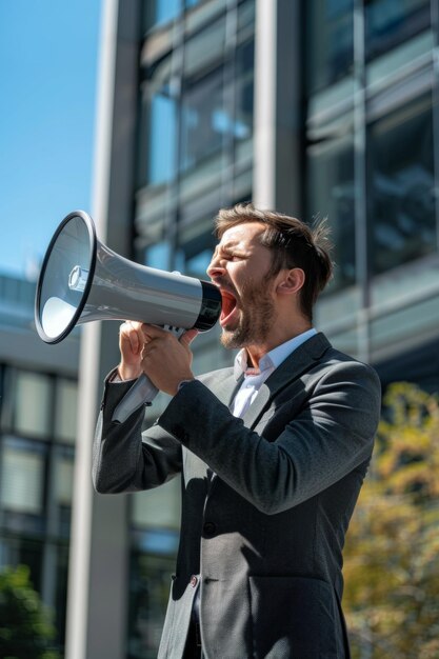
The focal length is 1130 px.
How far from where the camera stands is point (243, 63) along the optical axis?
11727 millimetres

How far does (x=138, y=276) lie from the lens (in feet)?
7.73

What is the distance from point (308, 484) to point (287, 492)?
62mm

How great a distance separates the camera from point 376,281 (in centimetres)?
978

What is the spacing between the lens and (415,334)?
934cm

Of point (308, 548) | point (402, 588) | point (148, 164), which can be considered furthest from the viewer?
point (148, 164)

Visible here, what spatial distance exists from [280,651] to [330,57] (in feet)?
30.3

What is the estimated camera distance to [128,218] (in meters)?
13.1

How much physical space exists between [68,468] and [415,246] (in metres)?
11.0

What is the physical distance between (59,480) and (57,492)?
0.22 m

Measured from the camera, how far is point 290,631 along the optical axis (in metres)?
2.19

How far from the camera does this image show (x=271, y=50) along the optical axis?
1104cm

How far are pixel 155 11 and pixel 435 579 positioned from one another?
7865 mm

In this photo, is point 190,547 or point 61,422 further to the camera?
point 61,422

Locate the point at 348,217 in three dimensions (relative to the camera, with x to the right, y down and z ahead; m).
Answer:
(1.18, -1.02, 10.27)

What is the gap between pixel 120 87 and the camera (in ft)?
44.3

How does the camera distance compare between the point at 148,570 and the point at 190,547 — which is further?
the point at 148,570

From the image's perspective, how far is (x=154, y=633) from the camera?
12.5 m

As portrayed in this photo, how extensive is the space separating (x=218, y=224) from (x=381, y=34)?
7.88 m

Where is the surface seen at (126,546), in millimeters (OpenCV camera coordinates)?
(-1040, 2439, 12656)

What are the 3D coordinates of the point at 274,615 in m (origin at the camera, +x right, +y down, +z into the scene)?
(0.11, 0.56, 2.21)

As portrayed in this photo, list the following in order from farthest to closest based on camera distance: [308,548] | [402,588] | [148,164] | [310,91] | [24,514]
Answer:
[24,514], [148,164], [310,91], [402,588], [308,548]
